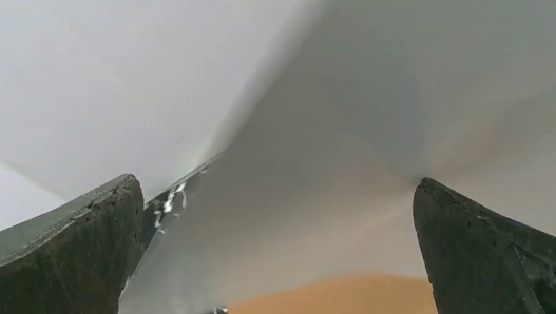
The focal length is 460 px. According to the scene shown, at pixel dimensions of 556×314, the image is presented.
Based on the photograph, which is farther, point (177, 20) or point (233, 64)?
point (233, 64)

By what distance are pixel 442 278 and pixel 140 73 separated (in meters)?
0.556

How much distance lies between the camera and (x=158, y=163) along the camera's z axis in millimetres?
719

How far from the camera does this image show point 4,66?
0.538m

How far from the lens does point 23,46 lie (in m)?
0.532

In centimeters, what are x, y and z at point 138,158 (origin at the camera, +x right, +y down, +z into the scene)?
(-21.2, 0.2, 69.9)

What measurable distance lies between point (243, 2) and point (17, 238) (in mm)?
554

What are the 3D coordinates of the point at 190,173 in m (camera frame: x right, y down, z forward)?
(-0.142, 0.026, 0.748)

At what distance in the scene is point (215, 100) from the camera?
0.684 metres

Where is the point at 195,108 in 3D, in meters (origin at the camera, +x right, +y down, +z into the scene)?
(-0.122, -0.074, 0.679)

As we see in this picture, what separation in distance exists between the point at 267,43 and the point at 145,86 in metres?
0.183

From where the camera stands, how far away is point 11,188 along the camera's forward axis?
0.594 meters

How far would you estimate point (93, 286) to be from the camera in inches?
4.52

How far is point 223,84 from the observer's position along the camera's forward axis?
0.671m

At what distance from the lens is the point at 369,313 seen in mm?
486

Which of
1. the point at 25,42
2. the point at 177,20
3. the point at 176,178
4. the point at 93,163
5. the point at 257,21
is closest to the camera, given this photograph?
the point at 25,42

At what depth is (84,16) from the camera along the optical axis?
1.760ft

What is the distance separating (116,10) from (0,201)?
0.897ft

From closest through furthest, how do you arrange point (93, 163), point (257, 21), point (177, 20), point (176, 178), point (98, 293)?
point (98, 293), point (177, 20), point (257, 21), point (93, 163), point (176, 178)

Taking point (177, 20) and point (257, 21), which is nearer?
point (177, 20)

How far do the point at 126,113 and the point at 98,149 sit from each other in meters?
0.071

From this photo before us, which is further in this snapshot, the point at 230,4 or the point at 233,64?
the point at 233,64

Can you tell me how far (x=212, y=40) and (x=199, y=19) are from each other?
37mm
